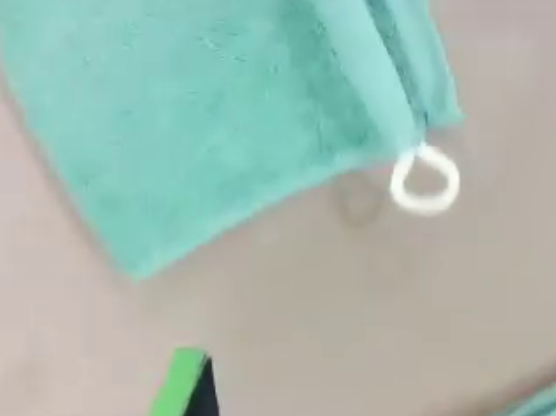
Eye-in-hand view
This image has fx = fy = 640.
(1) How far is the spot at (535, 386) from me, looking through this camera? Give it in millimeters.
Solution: 343 mm
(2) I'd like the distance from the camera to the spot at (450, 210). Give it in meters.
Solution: 0.30 m
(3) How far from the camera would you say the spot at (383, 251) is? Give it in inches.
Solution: 12 in
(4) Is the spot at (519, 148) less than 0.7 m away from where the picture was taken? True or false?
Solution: true
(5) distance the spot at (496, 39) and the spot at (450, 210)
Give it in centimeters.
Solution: 9 cm
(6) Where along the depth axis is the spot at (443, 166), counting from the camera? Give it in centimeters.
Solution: 30 cm
